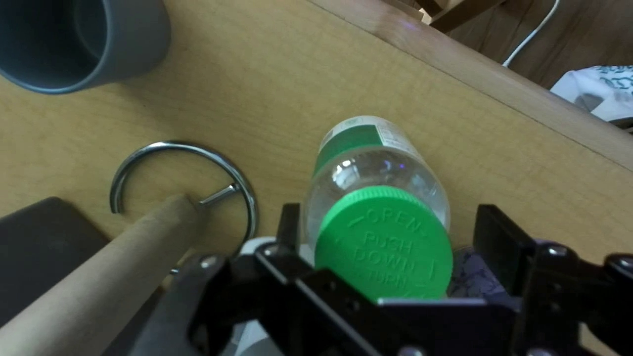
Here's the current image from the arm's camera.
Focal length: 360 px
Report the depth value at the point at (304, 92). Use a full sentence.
The range from the camera to the point at (304, 92) is 293 mm.
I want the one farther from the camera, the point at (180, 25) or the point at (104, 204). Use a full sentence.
Of the point at (180, 25) and the point at (104, 204), the camera is farther from the point at (104, 204).
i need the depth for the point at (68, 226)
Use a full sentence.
The point at (68, 226) appears at a camera distance of 318 mm.
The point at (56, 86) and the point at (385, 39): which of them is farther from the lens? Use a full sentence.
Of the point at (56, 86) and the point at (385, 39), the one with the larger depth is the point at (385, 39).
